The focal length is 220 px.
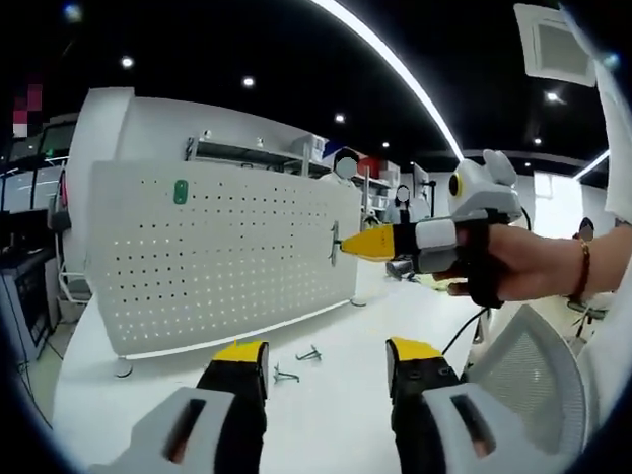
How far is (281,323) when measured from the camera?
520 mm

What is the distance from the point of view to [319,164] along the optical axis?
3071 millimetres

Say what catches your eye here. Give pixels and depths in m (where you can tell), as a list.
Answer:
- white pegboard mounting plate (226, 258): 0.405 m
- hook assembly (336, 242)
- white table (329, 408): 0.246 m

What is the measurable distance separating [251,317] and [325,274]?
24.3 centimetres

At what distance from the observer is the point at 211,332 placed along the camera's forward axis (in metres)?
0.386

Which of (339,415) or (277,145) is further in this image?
(277,145)

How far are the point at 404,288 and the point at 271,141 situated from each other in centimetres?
306.3

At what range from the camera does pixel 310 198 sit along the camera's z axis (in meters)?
0.538

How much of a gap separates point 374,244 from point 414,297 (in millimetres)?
673

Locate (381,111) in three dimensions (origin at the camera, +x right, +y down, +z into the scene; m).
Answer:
(1.178, -2.300, 3.298)

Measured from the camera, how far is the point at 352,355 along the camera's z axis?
390 millimetres

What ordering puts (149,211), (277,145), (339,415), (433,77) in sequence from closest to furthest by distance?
1. (339,415)
2. (149,211)
3. (433,77)
4. (277,145)

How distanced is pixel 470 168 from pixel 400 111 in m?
3.989

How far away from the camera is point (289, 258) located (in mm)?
512

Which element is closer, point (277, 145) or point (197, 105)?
point (197, 105)

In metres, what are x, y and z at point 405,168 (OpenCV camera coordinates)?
(2.499, -1.929, 5.470)

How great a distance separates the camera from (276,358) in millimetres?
373

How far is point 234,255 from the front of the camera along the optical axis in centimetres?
41.7
